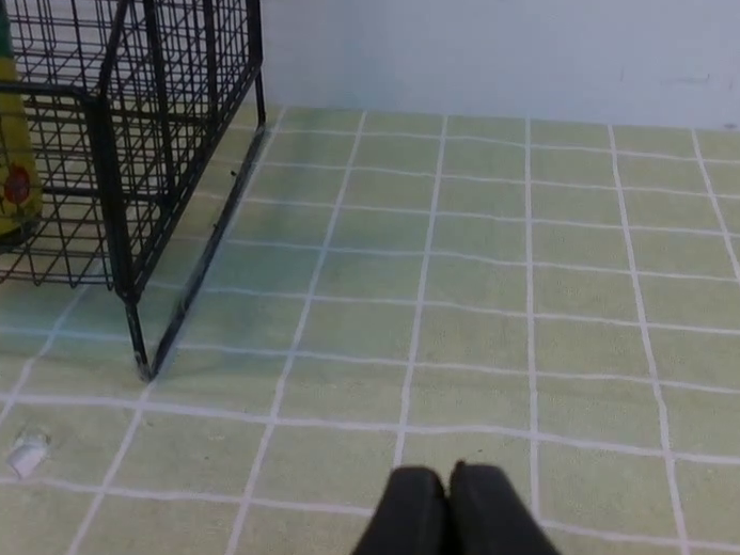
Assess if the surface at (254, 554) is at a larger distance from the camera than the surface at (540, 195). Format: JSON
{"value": false}

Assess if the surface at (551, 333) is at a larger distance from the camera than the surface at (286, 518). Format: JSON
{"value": true}

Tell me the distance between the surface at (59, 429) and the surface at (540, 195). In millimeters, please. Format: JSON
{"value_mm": 269}

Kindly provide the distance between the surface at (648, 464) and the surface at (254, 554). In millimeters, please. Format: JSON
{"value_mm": 144}

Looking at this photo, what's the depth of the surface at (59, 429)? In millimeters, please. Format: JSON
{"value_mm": 359}

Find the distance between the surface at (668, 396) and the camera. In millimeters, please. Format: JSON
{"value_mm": 378}

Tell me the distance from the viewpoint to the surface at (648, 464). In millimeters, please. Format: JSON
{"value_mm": 347}

